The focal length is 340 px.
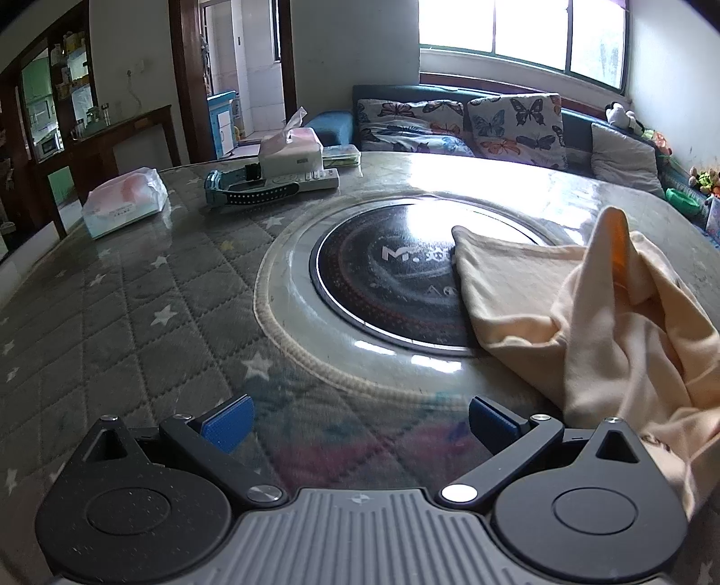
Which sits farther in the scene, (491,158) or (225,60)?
(225,60)

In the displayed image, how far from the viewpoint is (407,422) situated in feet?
0.568

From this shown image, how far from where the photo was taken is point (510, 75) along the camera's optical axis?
6.439ft

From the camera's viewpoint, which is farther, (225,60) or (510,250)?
(225,60)

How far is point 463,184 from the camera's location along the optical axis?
0.430 m

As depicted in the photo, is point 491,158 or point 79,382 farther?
point 491,158

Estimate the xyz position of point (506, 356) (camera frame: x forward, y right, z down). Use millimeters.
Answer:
(192, 88, 24)

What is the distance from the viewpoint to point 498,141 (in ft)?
5.325

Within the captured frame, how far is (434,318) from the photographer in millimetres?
236

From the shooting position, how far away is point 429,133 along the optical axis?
1591 mm

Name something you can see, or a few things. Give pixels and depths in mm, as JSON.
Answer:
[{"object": "wrapped tissue pack", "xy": [124, 203], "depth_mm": 359}, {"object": "remote", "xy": [311, 180], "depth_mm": 396}, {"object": "round black hotplate", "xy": [387, 279], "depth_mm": 273}, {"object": "cream-coloured garment", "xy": [599, 315], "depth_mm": 174}, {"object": "tissue box", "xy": [290, 151], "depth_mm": 407}]

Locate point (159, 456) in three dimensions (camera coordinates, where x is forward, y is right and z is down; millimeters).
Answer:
(83, -62, 43)

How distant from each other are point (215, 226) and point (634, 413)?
16.31 inches

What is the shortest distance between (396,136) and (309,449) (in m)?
1.709

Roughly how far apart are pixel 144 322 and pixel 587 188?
67.0cm

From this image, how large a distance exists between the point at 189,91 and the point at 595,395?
102.20 inches

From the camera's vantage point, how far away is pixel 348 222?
345 millimetres

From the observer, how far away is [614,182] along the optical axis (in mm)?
1525
